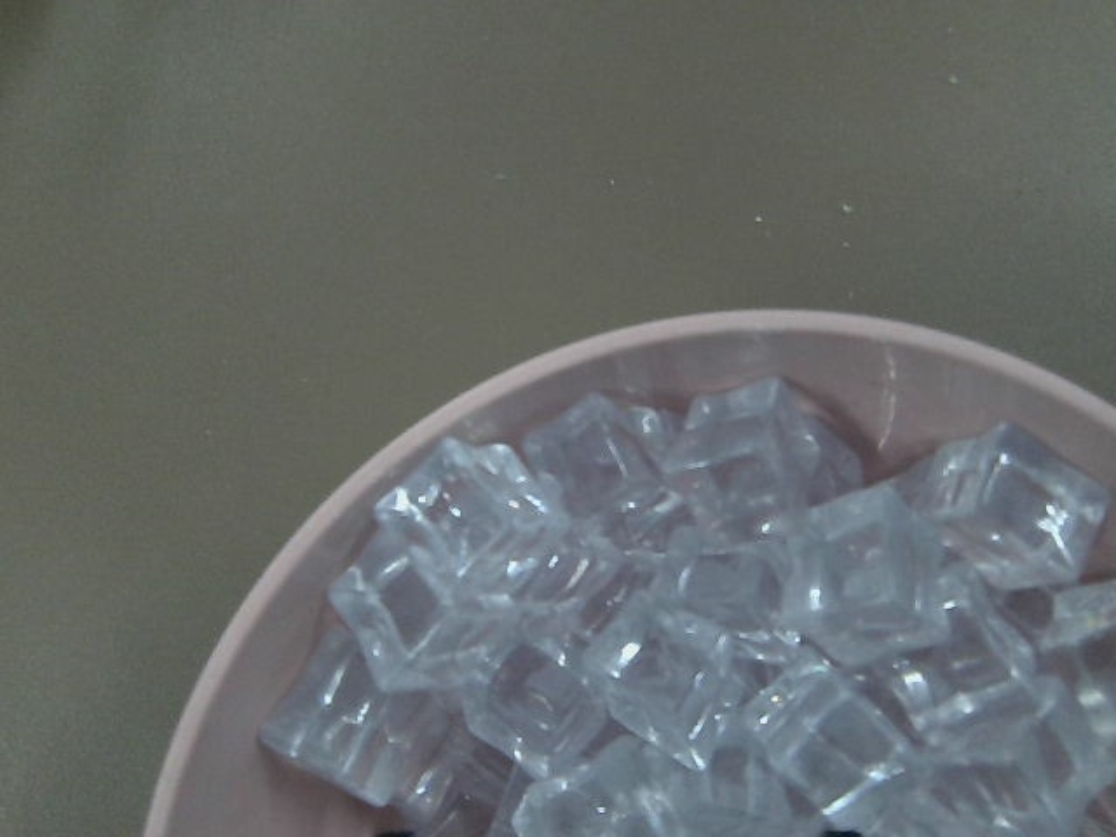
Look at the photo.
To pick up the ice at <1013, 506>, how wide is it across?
0.032 metres
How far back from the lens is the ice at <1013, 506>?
0.147 metres
